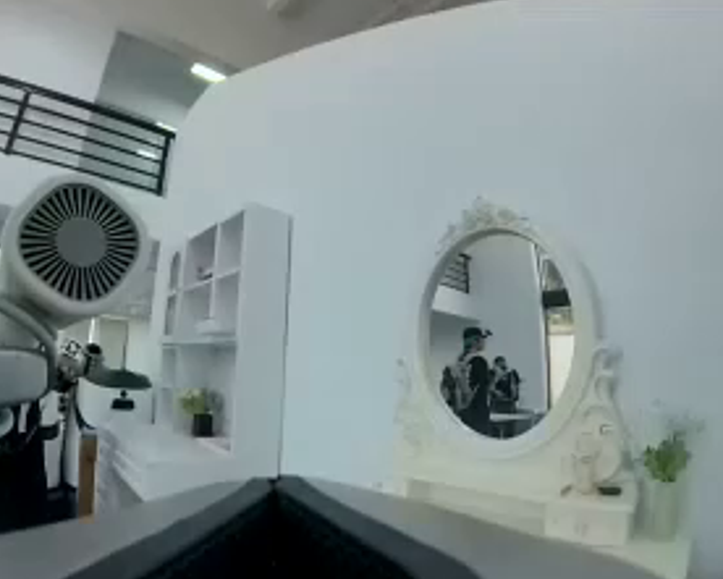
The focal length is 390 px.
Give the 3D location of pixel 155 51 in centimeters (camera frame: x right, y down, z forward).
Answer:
(-240.6, -296.4, 393.9)

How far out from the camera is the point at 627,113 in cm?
96.1

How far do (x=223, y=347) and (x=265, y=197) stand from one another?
2.823 feet

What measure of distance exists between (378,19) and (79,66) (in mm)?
4030

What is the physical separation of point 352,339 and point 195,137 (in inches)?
106.23

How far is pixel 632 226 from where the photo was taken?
0.922m

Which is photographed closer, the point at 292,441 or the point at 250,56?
the point at 292,441

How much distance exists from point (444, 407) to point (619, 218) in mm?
700

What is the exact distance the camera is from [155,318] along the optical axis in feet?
8.460

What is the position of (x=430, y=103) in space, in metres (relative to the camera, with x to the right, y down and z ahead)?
(0.280, -0.693, 1.430)

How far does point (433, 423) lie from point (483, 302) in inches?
15.14

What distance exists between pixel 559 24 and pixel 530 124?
0.382 m

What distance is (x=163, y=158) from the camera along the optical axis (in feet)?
11.692

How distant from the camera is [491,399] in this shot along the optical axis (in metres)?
1.129

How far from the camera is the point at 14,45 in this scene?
99.59 inches

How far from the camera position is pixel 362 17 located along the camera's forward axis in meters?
4.999

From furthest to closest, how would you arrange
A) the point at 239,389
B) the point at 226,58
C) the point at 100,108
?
the point at 226,58 → the point at 100,108 → the point at 239,389

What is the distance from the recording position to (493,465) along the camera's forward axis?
1.029 meters

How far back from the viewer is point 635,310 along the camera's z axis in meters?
0.890

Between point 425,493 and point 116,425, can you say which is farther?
point 116,425

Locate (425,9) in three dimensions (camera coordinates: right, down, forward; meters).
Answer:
(1.019, -3.770, 4.787)

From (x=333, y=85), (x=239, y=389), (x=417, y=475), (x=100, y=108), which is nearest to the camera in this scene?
(x=417, y=475)
